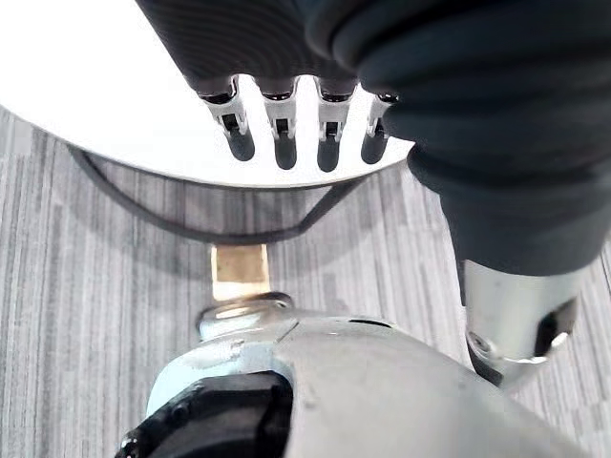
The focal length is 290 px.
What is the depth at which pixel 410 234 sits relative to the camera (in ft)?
2.16

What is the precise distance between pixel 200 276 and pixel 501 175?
56.5 cm

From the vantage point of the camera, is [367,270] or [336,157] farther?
[367,270]

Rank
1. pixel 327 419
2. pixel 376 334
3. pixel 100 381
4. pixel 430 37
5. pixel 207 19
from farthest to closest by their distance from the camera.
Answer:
1. pixel 100 381
2. pixel 376 334
3. pixel 327 419
4. pixel 207 19
5. pixel 430 37

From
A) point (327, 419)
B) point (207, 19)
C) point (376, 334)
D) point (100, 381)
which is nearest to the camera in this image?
point (207, 19)

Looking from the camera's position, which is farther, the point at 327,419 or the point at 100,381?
the point at 100,381

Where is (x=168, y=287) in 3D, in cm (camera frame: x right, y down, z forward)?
(-27.1, 9.4, 53.9)

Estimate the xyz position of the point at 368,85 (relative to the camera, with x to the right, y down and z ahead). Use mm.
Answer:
(11, -32, 60)

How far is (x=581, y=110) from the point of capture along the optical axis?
4.2 centimetres

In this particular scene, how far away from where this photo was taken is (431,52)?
4.4 cm

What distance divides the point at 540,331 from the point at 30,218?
723mm

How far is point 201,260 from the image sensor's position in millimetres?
557

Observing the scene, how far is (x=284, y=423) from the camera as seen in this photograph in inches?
4.13

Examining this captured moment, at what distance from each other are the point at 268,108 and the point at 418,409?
0.494ft

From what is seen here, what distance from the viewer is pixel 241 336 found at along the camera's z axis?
0.17m

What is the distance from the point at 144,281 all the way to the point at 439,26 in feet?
1.98

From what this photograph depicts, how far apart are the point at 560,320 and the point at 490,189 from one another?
0.258ft

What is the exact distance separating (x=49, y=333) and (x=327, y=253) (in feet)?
1.68

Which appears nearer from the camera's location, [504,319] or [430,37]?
[430,37]

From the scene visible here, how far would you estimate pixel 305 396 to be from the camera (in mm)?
109

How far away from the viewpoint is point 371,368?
12.6cm

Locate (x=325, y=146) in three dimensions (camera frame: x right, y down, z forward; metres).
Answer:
(0.008, -0.057, 0.181)

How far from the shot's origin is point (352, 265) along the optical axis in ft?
1.99
